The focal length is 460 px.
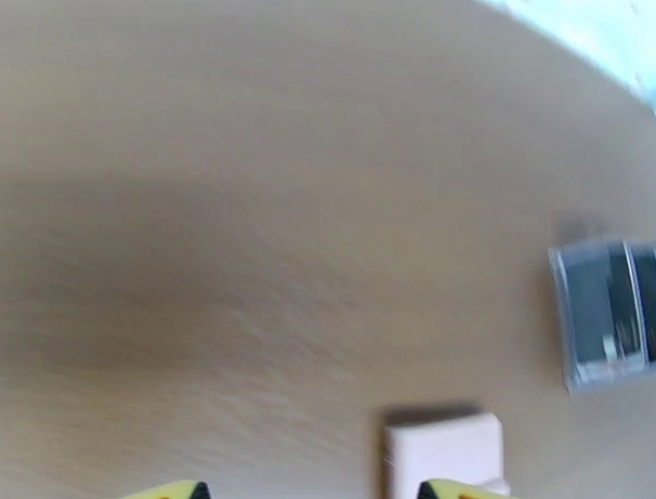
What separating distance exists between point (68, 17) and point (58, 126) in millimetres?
85

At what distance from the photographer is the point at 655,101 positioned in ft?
2.048

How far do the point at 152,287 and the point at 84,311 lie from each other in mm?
34

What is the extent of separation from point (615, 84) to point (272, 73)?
20.70 inches

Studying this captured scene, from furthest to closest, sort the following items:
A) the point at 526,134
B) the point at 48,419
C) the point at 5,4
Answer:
the point at 526,134 > the point at 5,4 > the point at 48,419

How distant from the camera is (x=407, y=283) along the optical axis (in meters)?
0.255

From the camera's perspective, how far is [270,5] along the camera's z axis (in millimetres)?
284

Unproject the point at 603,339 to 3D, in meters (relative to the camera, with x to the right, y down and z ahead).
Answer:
(0.201, 0.063, 0.280)

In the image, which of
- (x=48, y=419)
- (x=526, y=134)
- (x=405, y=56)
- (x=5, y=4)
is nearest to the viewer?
(x=48, y=419)

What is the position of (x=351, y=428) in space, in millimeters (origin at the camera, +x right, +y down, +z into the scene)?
(12, 89, 215)

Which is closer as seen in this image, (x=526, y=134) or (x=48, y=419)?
(x=48, y=419)

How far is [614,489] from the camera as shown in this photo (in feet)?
0.923

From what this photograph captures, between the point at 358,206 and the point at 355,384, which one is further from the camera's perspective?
the point at 358,206

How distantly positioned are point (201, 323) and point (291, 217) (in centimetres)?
7.3

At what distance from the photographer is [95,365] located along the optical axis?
176 millimetres

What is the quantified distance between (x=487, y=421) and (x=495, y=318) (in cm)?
6.6

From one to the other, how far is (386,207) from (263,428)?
0.141m

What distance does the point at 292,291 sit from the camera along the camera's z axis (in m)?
0.225

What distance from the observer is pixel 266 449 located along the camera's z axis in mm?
195

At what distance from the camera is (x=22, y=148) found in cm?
18.7

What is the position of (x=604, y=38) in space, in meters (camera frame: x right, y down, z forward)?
(0.398, -0.309, 0.505)

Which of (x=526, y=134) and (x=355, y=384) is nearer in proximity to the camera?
(x=355, y=384)

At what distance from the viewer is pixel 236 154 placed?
236mm
